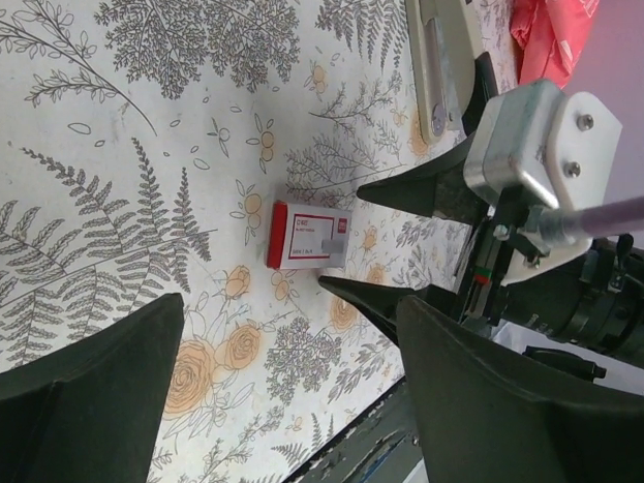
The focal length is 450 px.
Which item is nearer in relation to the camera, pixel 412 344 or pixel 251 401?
pixel 412 344

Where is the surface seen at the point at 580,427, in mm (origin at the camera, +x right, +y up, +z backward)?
(32, -23, -56)

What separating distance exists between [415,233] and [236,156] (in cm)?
23.1

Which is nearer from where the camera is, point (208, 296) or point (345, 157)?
point (208, 296)

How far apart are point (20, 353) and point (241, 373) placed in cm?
12.3

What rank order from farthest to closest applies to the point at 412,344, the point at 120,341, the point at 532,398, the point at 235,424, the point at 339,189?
the point at 339,189 → the point at 235,424 → the point at 412,344 → the point at 120,341 → the point at 532,398

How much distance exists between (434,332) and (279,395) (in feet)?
0.660

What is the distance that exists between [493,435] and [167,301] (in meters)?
0.094

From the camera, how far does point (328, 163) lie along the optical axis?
29.5 centimetres

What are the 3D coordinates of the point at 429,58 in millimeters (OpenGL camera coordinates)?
(87, 149, -367)

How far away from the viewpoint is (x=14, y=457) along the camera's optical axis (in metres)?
0.057

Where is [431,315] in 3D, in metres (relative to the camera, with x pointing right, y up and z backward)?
(0.029, -0.020, -0.118)

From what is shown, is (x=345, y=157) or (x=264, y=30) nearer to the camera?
(x=264, y=30)

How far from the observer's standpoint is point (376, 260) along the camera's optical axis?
1.203 feet

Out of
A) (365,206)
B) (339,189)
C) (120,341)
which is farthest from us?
(365,206)

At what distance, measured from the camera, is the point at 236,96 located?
0.736ft

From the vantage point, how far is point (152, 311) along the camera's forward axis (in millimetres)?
117

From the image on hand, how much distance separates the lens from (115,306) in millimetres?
187

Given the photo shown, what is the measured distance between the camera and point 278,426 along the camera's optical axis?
291 millimetres

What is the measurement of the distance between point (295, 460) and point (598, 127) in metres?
0.273

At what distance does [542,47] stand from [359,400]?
47.1 centimetres

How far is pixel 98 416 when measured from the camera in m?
0.083

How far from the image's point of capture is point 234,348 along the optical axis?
24.8cm
